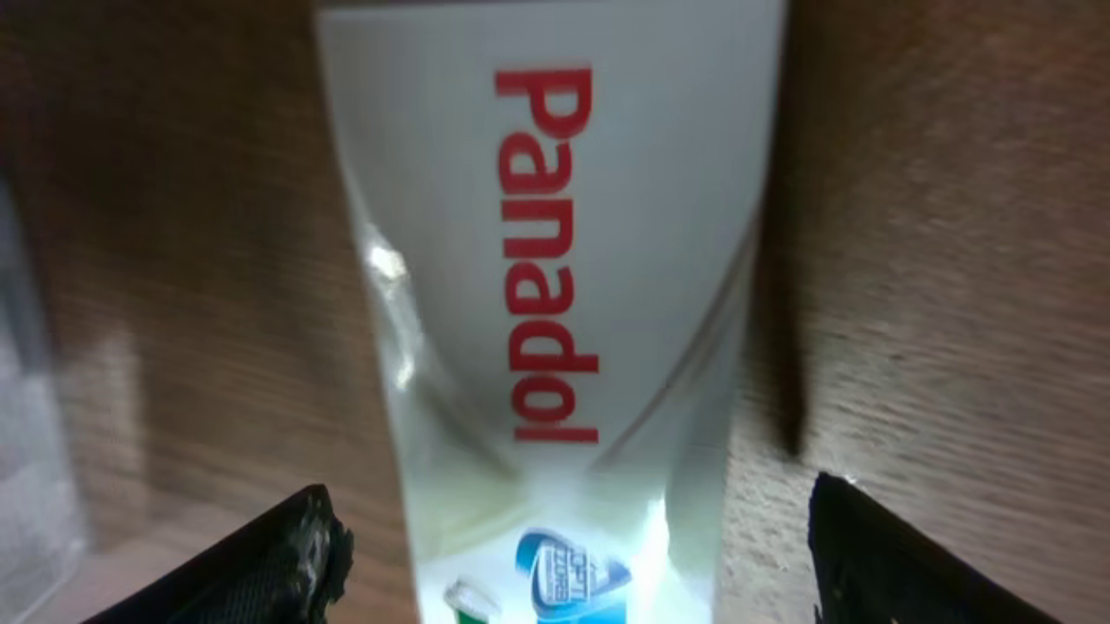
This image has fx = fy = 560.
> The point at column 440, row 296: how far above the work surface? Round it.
About 3 centimetres.
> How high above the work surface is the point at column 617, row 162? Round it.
About 3 centimetres.
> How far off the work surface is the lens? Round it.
About 9 centimetres.
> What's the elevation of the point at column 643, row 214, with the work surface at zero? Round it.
About 3 centimetres.
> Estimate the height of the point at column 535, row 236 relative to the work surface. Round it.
About 3 centimetres.
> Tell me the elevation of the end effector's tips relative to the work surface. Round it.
About 2 centimetres.
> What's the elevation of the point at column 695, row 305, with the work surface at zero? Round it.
About 3 centimetres.
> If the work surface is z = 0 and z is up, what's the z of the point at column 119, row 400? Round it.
About 0 centimetres.
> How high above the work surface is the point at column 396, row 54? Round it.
About 3 centimetres.
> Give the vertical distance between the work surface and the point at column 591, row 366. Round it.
About 3 centimetres.
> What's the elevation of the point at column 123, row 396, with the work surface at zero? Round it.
About 0 centimetres.
